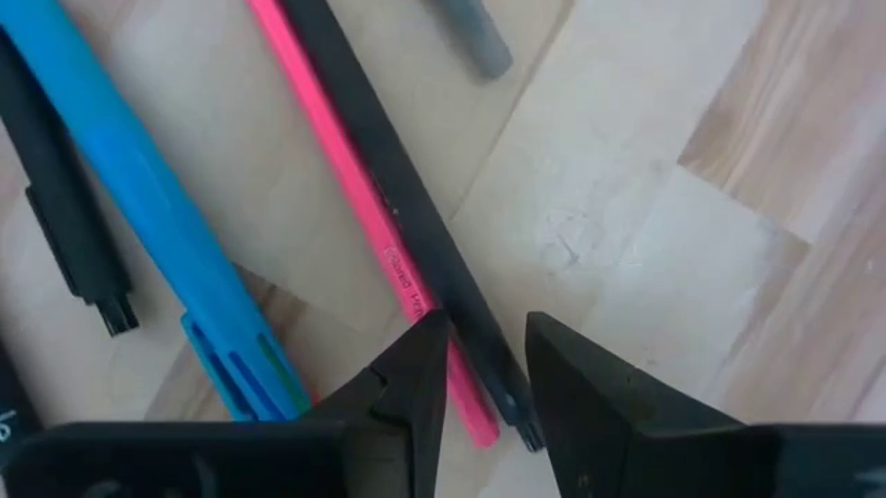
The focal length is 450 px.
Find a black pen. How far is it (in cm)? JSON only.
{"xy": [60, 195], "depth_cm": 10.7}
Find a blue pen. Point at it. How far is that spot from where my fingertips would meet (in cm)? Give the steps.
Where the fingertips would meet: pixel (487, 329), depth: about 10.9 cm
Blue pen: pixel (238, 347), depth: about 10.7 cm
Ahead = object depth - fingertip depth = 10.7 - 10.9 = -0.2 cm
Right of the fingertips: about -6.0 cm
Down from the fingertips: about 0.4 cm
Straight-line distance = sqrt(ahead^2 + right^2 + down^2) = sqrt((-0.2)^2 + (-6.0)^2 + 0.4^2) = 6.0 cm
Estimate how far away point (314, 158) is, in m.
0.114
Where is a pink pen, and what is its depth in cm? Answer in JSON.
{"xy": [413, 295], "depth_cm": 11.1}
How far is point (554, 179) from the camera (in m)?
0.116
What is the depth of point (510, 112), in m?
0.115
